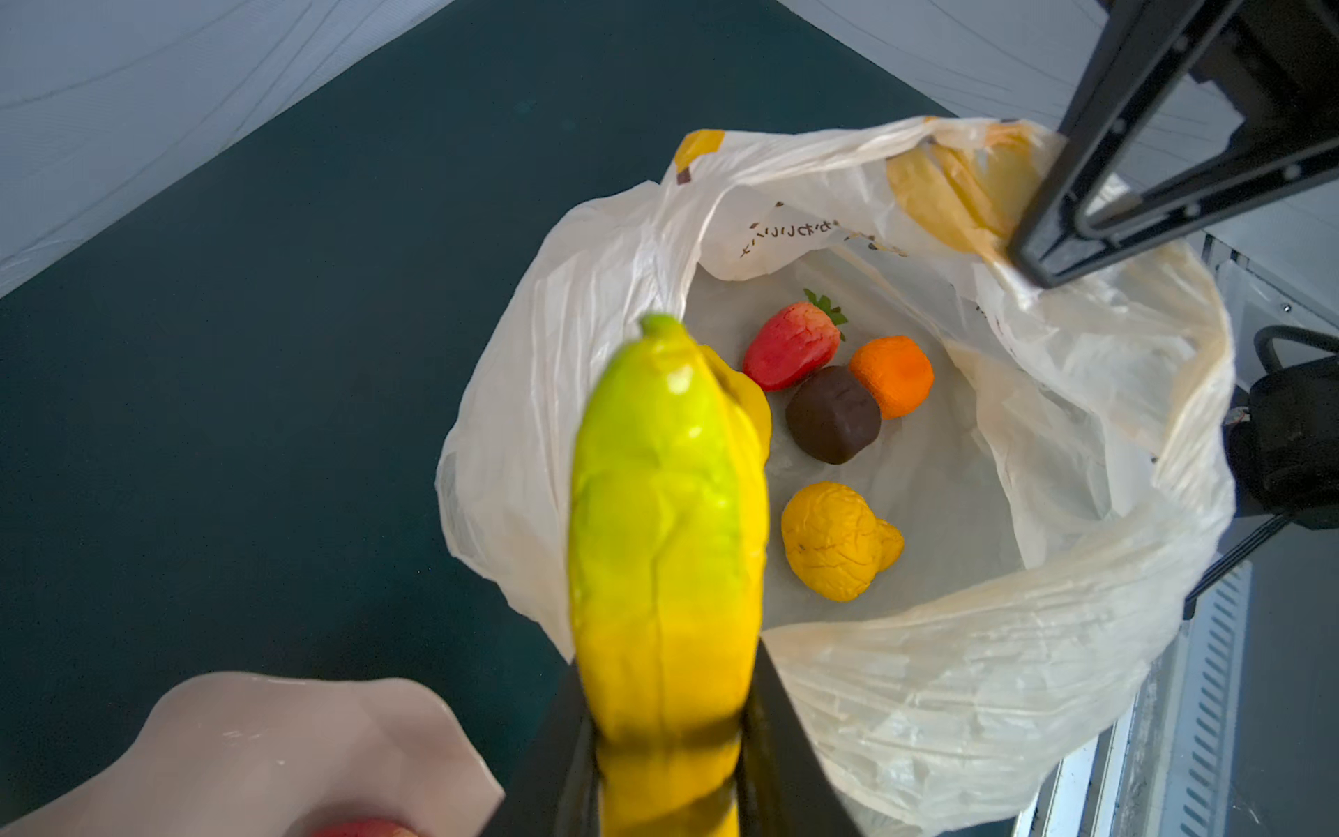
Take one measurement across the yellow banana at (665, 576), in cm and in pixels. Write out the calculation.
Physical size ≈ 2.9 cm
Opposite edges: (568, 571), (762, 581)
Apparent size = sqrt((762 - 568)^2 + (581 - 571)^2) = 194 px
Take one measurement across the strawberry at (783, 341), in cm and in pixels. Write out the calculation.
Physical size ≈ 4.9 cm
Opposite edges: (767, 321), (810, 374)
Apparent size = sqrt((810 - 767)^2 + (374 - 321)^2) = 68 px
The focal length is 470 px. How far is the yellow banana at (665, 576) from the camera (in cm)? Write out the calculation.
Distance from the camera = focal length * physical size / apparent size = 470 * 2.9 / 194 = 7.0 cm
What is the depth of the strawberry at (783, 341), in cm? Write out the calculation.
Distance from the camera = focal length * physical size / apparent size = 470 * 4.9 / 68 = 33.9 cm
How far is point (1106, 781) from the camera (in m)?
0.315
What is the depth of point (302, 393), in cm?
31.6
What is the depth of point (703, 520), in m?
0.066
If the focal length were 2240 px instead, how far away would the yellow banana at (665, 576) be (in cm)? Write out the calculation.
Distance from the camera = focal length * physical size / apparent size = 2240 * 2.9 / 194 = 33.5 cm
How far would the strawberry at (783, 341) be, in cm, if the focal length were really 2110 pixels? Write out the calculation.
Distance from the camera = focal length * physical size / apparent size = 2110 * 4.9 / 68 = 152.0 cm
